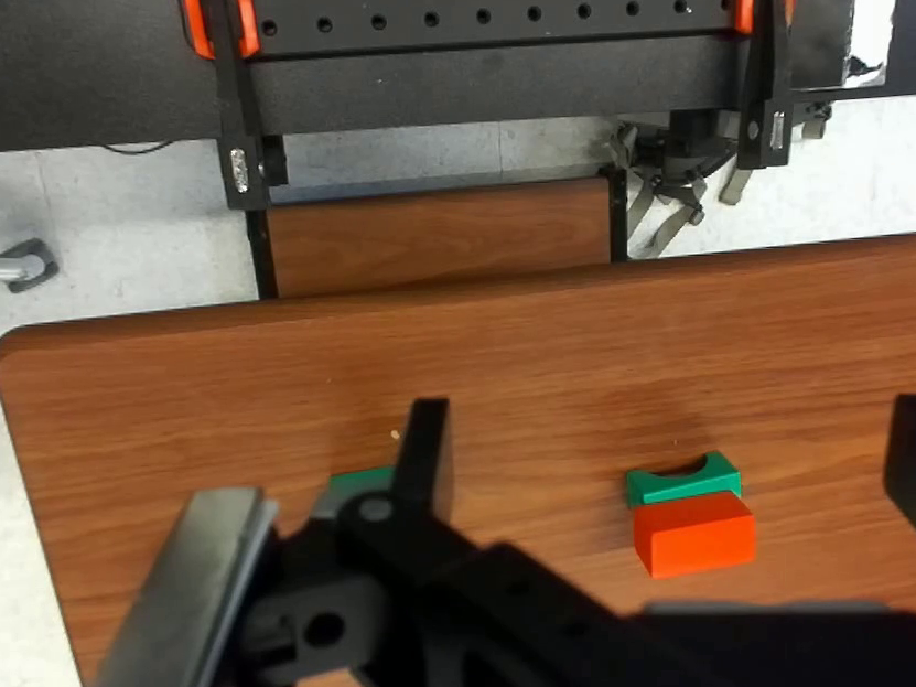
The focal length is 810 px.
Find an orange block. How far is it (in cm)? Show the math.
Position in the image: (697, 535)
Edge pixels: (635, 545), (753, 524)
Apparent size = √((753 − 635)² + (545 − 524)²) = 120 px
True size ≈ 6.7 cm
Depth = focal length × true size / apparent size = 810 × 6.7 / 120 = 45.2 cm
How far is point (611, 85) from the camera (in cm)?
42.4
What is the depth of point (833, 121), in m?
1.224
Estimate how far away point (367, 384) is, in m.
0.437
